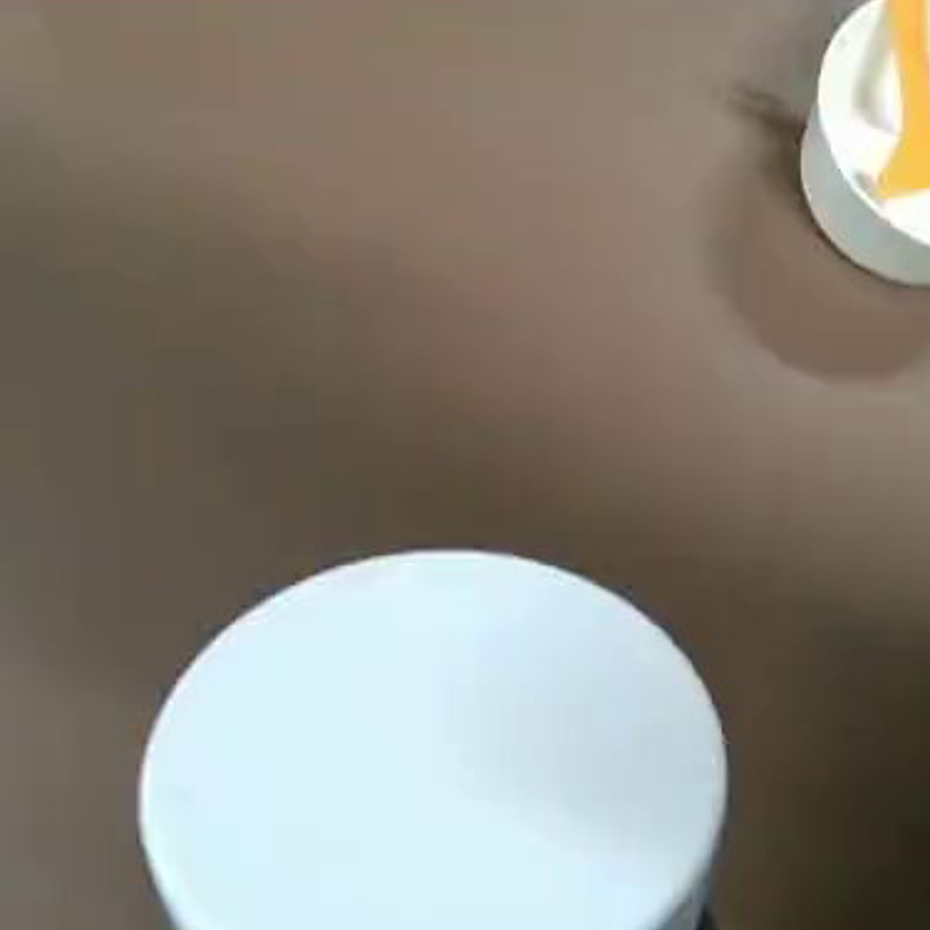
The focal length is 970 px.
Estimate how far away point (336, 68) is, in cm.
39.2
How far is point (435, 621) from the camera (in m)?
0.106
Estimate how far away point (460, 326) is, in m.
0.378
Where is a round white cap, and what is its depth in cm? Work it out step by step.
Location: (432, 789)
Edge pixels: (146, 763), (699, 902)
Size in the image = sqrt((699 - 146)^2 + (902 - 763)^2) = 570 px
True size ≈ 5.4 cm
Distance = focal length * true size / size in the image = 970 * 5.4 / 570 = 9.2 cm
